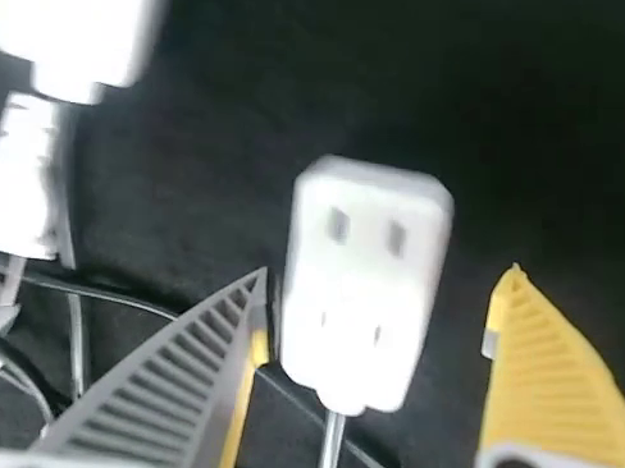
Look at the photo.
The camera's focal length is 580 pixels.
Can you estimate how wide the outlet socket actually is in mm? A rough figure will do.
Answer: 33 mm.
